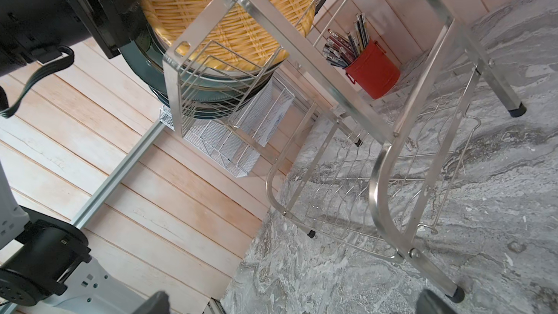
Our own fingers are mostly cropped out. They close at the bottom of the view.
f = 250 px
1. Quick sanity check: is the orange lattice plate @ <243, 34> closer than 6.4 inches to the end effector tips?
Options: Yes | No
No
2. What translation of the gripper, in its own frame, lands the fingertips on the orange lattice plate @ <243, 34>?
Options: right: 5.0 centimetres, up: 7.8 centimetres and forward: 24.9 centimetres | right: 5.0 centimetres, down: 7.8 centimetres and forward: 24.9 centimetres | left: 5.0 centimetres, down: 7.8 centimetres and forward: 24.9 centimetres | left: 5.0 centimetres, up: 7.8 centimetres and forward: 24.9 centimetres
left: 5.0 centimetres, up: 7.8 centimetres and forward: 24.9 centimetres
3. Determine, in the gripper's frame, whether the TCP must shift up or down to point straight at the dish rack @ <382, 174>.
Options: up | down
down
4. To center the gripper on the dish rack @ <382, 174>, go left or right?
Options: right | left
right
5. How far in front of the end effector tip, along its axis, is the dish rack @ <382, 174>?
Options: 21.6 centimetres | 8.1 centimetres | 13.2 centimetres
13.2 centimetres
